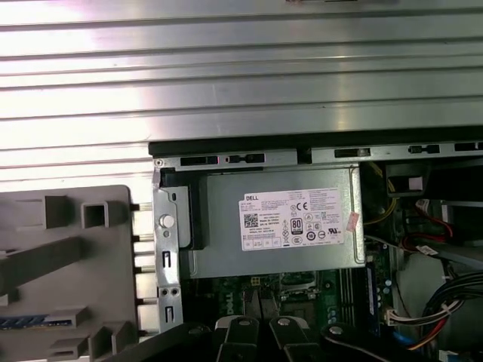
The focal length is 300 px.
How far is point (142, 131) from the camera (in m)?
0.382
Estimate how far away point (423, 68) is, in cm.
39.7
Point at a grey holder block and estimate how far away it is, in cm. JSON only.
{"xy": [108, 214], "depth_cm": 33.3}
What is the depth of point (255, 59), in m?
0.390
